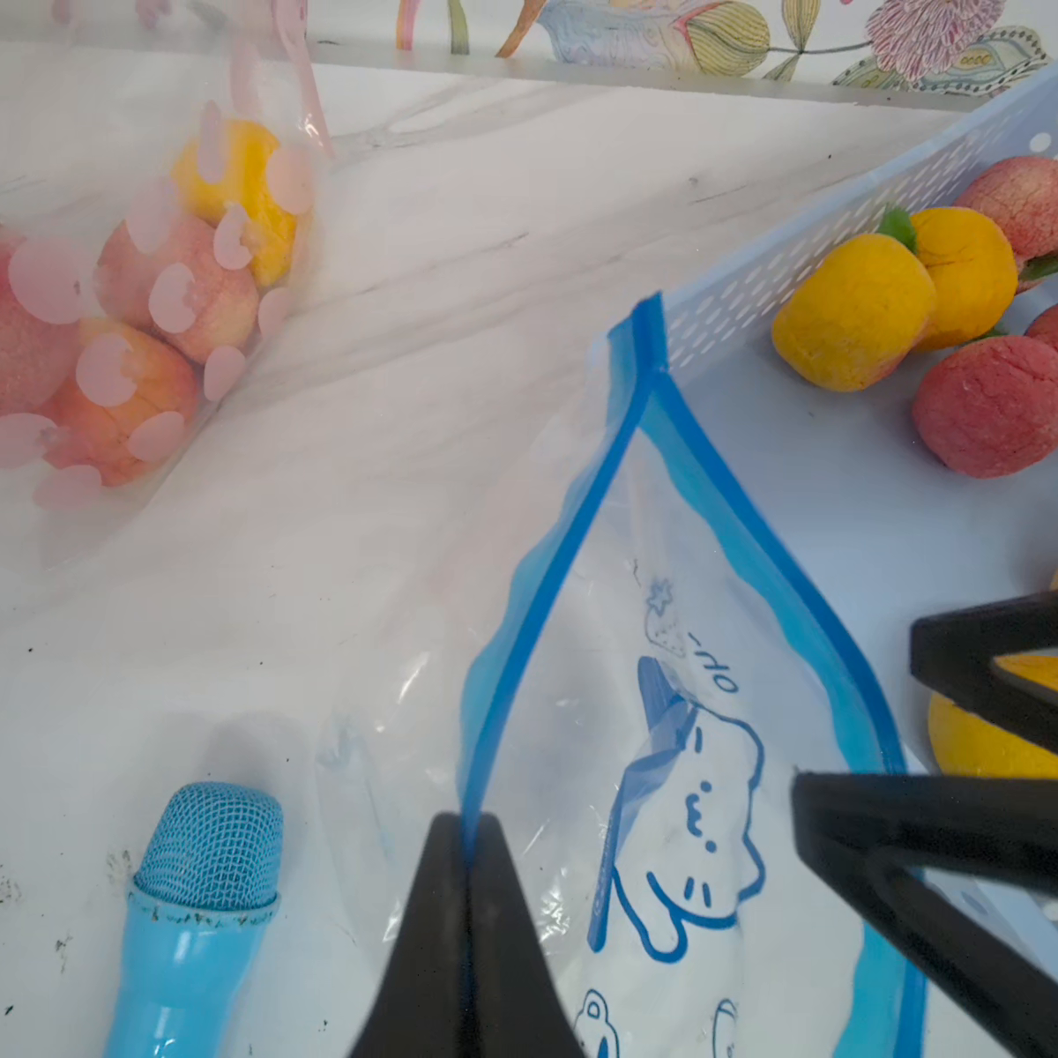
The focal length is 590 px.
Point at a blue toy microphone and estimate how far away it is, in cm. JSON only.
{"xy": [204, 883], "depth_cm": 18.5}
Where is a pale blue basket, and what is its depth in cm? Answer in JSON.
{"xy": [910, 541], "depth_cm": 28.5}
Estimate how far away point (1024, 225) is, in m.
0.293
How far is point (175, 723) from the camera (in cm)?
24.0
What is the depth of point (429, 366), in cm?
30.5
